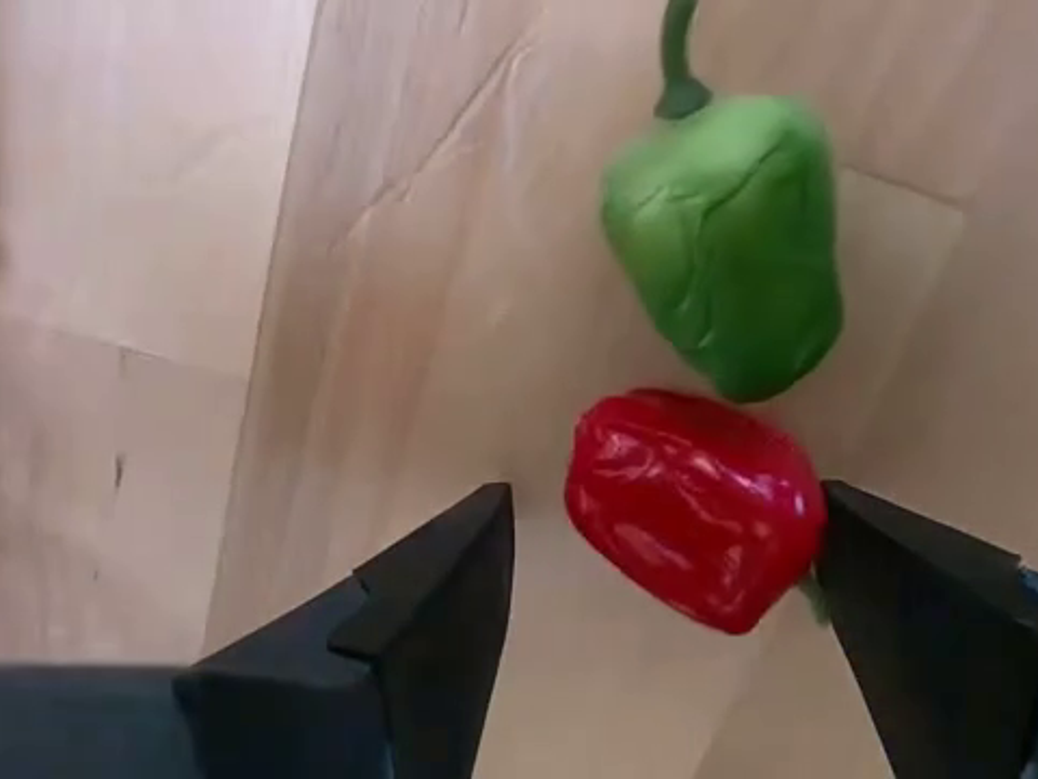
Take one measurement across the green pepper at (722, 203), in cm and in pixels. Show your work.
Real size ≈ 2.7 cm
Edge pixels: (637, 289), (811, 115)
Size in the image = √((811 − 637)² + (289 − 115)²) = 246 px
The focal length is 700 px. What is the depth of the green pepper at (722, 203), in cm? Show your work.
Distance = focal length × real size ÷ size in the image = 700 × 2.7 ÷ 246 = 7.7 cm
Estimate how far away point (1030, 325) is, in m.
0.113
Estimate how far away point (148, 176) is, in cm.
9.6
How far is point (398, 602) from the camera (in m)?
0.065
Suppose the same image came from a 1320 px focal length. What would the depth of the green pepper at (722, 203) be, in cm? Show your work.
Distance = focal length × real size ÷ size in the image = 1320 × 2.7 ÷ 246 = 14.5 cm
